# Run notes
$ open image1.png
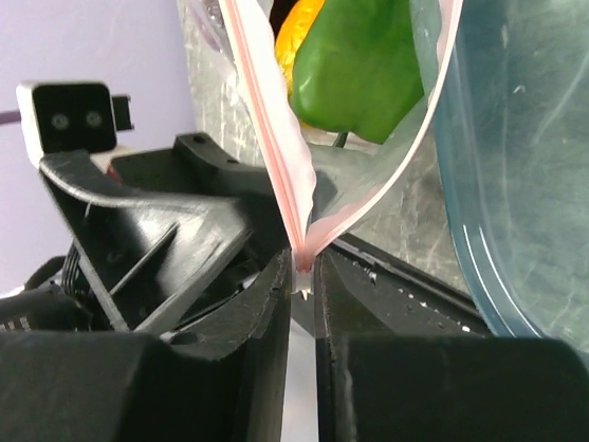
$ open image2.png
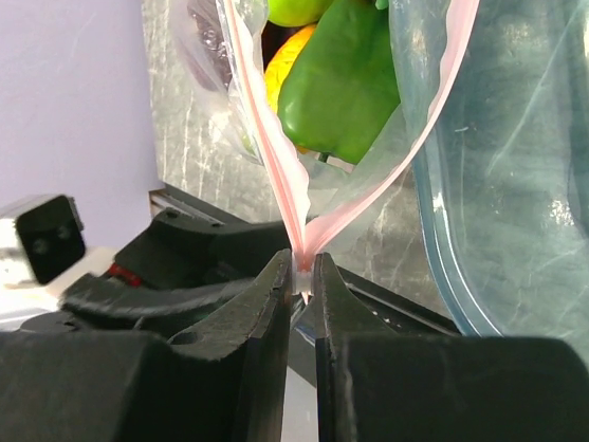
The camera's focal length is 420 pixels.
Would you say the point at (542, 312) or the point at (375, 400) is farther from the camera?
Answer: The point at (542, 312)
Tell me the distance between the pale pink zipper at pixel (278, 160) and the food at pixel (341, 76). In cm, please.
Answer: ~9.2 centimetres
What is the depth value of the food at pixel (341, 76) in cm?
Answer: ~21.2 centimetres
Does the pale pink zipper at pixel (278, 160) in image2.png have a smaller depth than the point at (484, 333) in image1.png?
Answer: Yes
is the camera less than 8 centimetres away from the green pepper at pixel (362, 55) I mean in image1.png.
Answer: No
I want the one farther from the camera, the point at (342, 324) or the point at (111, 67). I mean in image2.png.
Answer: The point at (111, 67)
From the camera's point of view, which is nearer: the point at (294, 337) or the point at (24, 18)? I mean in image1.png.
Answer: The point at (294, 337)
